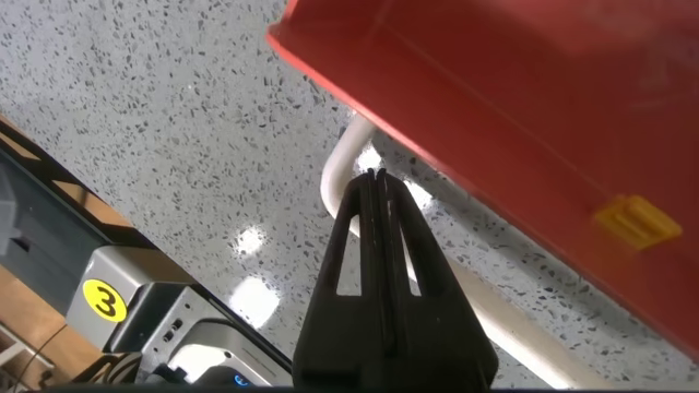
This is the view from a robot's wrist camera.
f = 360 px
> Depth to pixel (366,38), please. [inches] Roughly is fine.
About 5 in
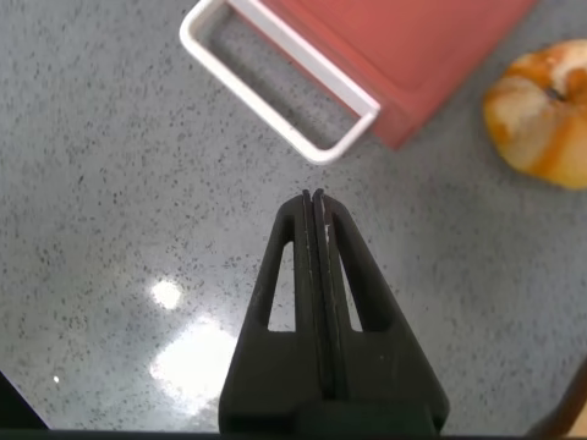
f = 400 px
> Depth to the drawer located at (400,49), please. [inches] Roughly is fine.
About 9 in
